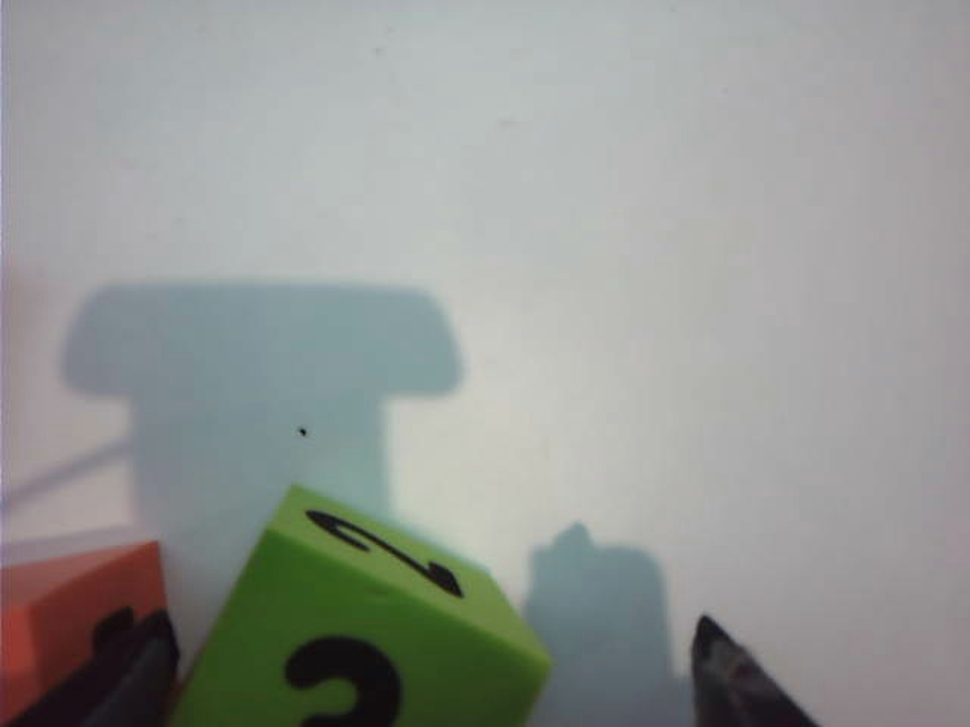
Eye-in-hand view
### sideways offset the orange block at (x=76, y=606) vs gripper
6 centimetres left

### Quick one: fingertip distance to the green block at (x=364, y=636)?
1 centimetre

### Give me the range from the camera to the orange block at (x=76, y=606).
11 centimetres

